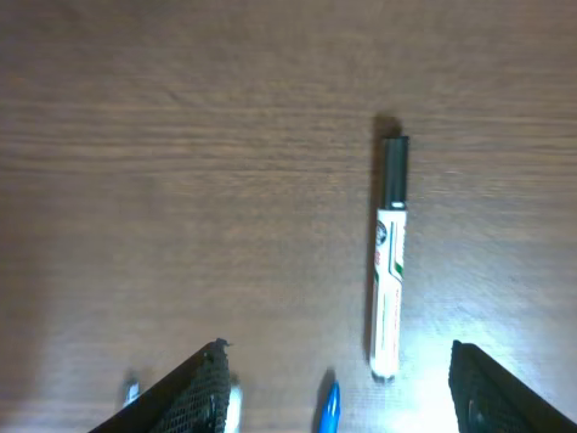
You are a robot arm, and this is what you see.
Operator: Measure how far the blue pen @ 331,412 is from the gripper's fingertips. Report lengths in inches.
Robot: 6.3
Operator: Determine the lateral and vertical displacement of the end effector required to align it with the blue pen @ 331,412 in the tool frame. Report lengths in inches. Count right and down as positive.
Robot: (-0.3, 5.2)
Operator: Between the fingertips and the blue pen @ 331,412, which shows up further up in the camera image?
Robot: the fingertips
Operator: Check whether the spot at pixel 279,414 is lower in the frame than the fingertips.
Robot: yes
